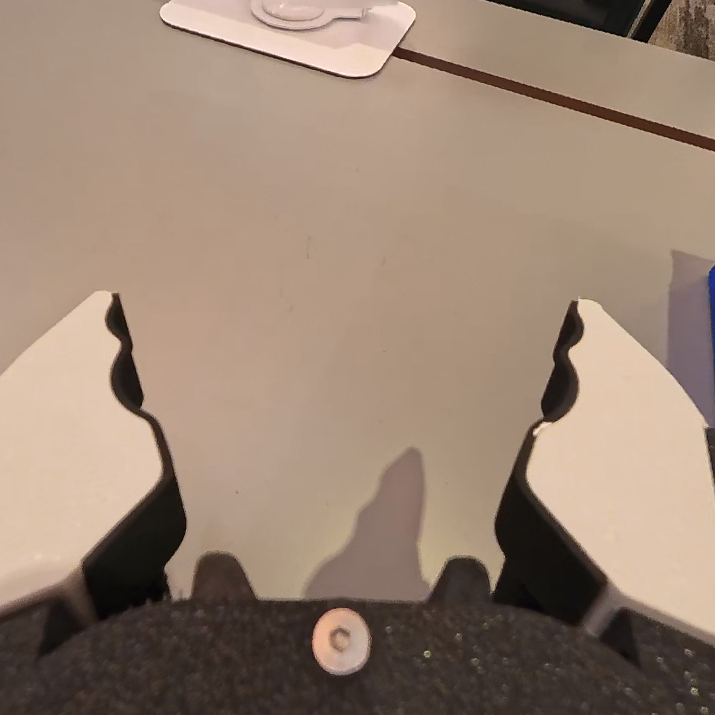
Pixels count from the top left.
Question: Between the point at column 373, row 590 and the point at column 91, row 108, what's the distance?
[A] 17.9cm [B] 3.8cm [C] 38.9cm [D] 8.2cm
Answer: C

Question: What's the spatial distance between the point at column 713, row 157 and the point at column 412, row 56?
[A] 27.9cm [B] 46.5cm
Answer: A

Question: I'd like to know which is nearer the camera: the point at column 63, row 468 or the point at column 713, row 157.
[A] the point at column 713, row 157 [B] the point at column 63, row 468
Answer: B

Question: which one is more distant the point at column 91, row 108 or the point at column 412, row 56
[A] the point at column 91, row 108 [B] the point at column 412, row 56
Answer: B

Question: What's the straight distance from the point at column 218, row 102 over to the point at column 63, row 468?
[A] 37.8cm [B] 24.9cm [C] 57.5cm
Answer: A

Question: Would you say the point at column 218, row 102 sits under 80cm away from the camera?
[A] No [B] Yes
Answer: B

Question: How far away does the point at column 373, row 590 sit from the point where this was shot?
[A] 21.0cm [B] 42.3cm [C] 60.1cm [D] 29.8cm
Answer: A

